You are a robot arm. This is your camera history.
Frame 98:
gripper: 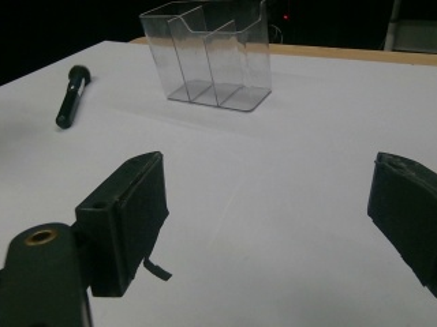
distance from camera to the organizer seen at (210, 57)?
12.0 in.
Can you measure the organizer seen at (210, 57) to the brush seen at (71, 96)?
8.6 in.
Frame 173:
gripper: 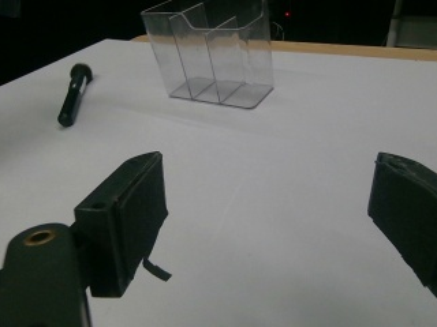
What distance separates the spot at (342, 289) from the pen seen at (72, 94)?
15.6 in.
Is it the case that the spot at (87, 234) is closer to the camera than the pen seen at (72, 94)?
Yes.
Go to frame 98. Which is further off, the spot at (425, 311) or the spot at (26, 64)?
The spot at (26, 64).
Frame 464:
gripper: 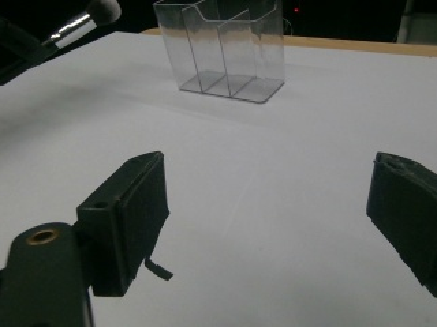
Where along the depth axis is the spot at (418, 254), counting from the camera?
2.9 in.
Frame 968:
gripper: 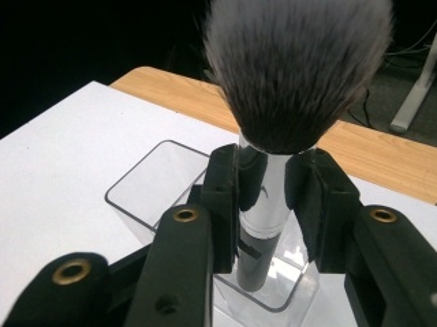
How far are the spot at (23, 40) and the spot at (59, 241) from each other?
35.5 in.
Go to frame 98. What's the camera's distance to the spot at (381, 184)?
3.5 in.
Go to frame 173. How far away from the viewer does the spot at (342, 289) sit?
6.2 in.
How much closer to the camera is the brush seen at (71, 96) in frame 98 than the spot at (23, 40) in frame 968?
21.2 in.
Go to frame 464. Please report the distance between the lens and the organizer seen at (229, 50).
11.8 in.
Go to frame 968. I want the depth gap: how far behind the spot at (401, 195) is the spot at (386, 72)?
48.7 in.
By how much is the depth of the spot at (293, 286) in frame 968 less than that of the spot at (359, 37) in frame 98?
53.7 in.
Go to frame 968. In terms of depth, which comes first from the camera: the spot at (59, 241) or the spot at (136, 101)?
The spot at (59, 241).
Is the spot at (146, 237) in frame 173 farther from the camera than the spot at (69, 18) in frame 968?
No.
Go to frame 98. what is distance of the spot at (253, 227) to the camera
8.1 in.
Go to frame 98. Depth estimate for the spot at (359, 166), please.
9.0 in.
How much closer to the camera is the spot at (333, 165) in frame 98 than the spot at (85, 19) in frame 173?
39.6 in.
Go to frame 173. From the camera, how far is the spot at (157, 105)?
14.7 in.
